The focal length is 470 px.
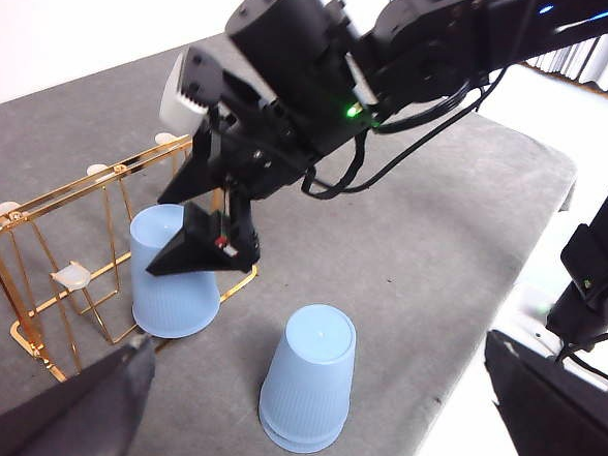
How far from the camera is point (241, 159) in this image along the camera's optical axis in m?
0.341

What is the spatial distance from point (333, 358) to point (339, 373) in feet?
0.067

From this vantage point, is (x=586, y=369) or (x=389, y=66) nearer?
(x=389, y=66)

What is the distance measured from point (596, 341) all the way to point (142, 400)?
556 millimetres

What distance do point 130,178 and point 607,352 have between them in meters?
0.658

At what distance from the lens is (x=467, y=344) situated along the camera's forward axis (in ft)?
1.758

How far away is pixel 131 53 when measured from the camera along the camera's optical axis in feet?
3.064

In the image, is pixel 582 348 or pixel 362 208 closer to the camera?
pixel 582 348

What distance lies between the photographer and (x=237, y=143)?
0.334 meters

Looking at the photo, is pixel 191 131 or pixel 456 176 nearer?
pixel 191 131

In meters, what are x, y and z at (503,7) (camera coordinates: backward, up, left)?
(-0.263, 0.124, -0.112)

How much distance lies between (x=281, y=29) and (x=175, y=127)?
0.389 ft

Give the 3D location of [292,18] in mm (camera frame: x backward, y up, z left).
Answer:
(-269, 119, 7)

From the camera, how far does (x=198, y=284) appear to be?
428 mm

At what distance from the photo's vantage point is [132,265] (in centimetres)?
41.4

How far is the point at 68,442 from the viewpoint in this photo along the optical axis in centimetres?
8.9

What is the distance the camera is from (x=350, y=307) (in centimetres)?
55.4
